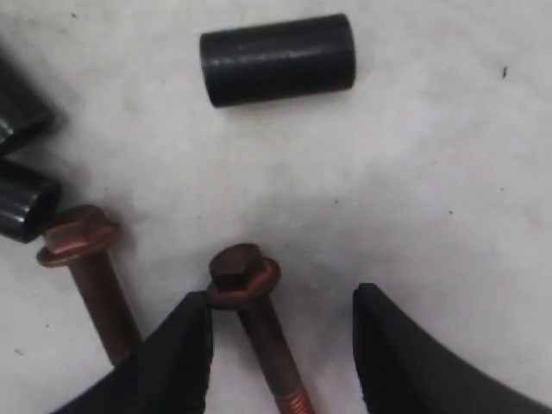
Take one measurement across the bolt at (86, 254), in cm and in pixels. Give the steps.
Physical span ≈ 3.4 cm
Edge pixels: (57, 213), (132, 317)
Apparent span = sqrt((132 - 57)^2 + (317 - 213)^2) = 128 px
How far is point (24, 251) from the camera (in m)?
0.113
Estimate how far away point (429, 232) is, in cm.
11.6
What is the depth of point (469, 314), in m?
0.124
